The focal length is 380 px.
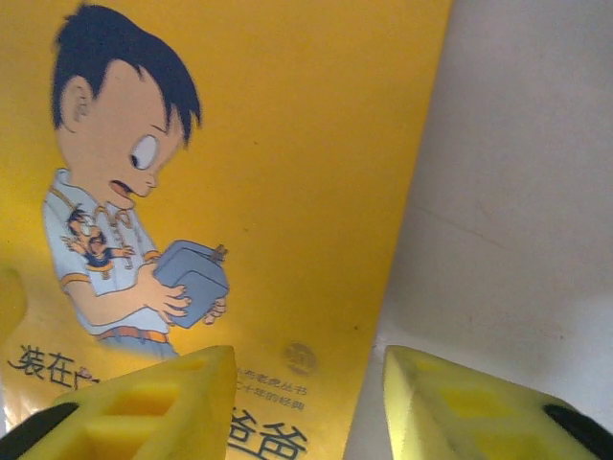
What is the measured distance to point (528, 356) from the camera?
94 mm

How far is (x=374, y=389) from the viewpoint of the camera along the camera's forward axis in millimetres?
111

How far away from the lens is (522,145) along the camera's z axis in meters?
0.082

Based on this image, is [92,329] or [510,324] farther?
[92,329]

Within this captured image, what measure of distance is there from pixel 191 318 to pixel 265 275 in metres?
0.030

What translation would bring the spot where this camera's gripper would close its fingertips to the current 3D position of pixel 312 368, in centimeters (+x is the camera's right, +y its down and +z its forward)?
(0.1, 0.5, 1.0)

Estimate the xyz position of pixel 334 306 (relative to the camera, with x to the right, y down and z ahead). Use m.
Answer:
(0.008, 0.020, 0.098)

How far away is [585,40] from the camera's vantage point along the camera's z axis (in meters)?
0.074

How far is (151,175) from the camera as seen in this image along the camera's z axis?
4.10 inches

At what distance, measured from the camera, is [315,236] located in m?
0.094

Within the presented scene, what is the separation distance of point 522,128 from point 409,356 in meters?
0.056

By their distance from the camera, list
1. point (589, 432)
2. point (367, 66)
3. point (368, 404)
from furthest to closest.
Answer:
point (368, 404), point (367, 66), point (589, 432)

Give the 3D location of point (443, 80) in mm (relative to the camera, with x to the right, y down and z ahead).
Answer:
(31, -33, 84)

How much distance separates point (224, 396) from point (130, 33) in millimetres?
91

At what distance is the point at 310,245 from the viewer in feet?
0.312

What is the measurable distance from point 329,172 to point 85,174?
0.075 metres

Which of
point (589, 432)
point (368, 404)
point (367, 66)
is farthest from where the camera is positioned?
point (368, 404)

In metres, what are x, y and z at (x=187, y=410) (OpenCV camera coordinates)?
(-0.020, 0.030, 0.063)

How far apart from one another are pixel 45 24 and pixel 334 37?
3.20 inches

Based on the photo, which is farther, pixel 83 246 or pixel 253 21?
pixel 83 246

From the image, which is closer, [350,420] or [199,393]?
[199,393]

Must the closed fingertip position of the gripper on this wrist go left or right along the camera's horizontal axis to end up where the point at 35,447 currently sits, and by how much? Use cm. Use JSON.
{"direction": "left", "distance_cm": 4.0}

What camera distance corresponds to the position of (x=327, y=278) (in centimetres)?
9.6

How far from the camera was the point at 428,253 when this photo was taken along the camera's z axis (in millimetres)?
95

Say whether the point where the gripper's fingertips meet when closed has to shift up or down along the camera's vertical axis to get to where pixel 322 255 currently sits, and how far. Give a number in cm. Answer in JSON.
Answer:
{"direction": "up", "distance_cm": 2.7}

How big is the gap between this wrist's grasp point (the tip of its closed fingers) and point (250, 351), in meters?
0.022
